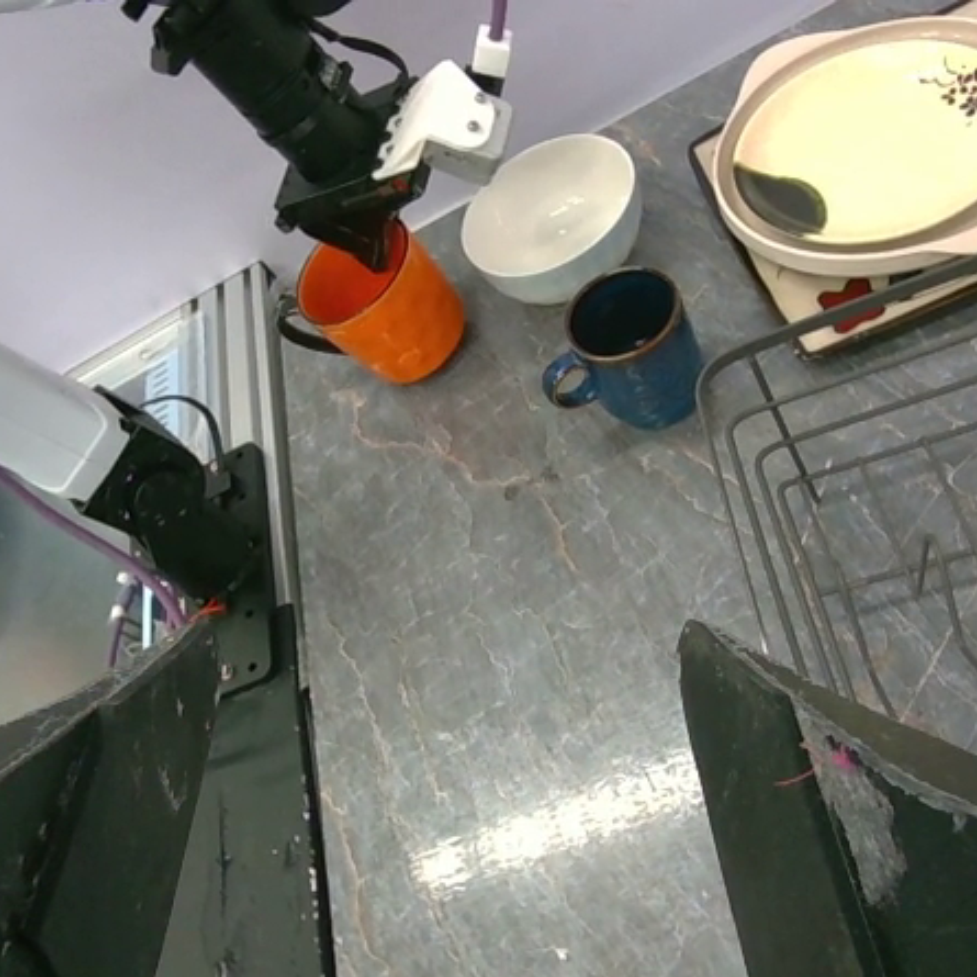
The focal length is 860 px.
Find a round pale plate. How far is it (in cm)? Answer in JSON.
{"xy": [894, 132], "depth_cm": 49.6}
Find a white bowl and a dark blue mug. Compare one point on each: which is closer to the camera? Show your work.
White bowl: pixel (554, 220), depth ~ 59.3 cm
Dark blue mug: pixel (635, 356), depth ~ 44.2 cm
Compare the depths: 44.2 < 59.3
Closer: dark blue mug
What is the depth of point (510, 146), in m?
0.727
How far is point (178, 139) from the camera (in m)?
0.680
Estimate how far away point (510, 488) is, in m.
0.540
